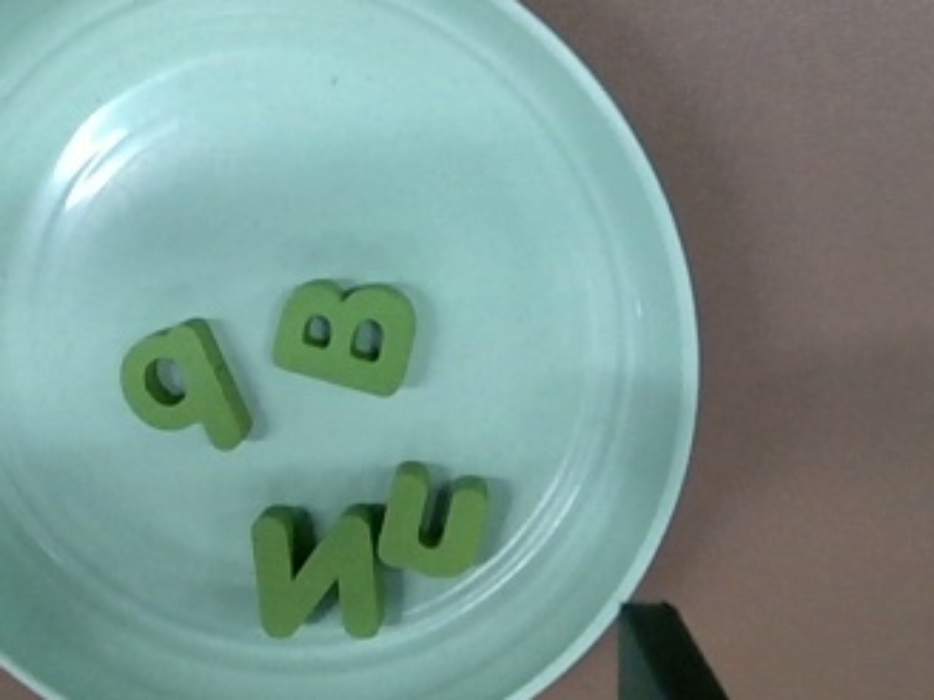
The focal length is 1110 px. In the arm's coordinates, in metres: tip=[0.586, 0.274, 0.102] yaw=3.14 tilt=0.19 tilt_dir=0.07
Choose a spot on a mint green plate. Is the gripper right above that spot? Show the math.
Mint green plate: at (206, 109)
Spot straight below the gripper: (400, 417)
Offset right in the picture ≈ -0.045 m
Offset up in the picture ≈ 0.073 m
Picture right, in the arm's axes = (cos(yaw), sin(yaw)) = (cos(3.14), sin(3.14)) = (-1.000, 0.002)
Picture up, in the arm's axes = (-sin(yaw), cos(yaw)) = (-0.002, -1.000)
Move = offset right × picture right + offset up × picture up = -0.045 × (-1.000, 0.002) + 0.073 × (-0.002, -1.000) = (0.045, -0.073) m
Target = tip + move = (0.586, 0.274) + (0.045, -0.073) = (0.631, 0.201) m
Length of the move = √(0.045² + (-0.073)²) = 0.086 m
Lined up (within 0.02 m)? 0.086 ≥ 0.02, so no
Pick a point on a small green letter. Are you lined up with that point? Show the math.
Small green letter: at (175, 374)
Spot straight below the gripper: (400, 417)
Offset right in the picture ≈ -0.055 m
Offset up in the picture ≈ 0.009 m
Picture right, in the arm's axes = (cos(yaw), sin(yaw)) = (cos(3.14), sin(3.14)) = (-1.000, 0.002)
Picture up, in the arm's axes = (-sin(yaw), cos(yaw)) = (-0.002, -1.000)
Move = offset right × picture right + offset up × picture up = -0.055 × (-1.000, 0.002) + 0.009 × (-0.002, -1.000) = (0.055, -0.009) m
Target = tip + move = (0.586, 0.274) + (0.055, -0.009) = (0.641, 0.265) m
Length of the move = √(0.055² + (-0.009)²) = 0.056 m
Lined up (within 0.02 m)? 0.056 ≥ 0.02, so no
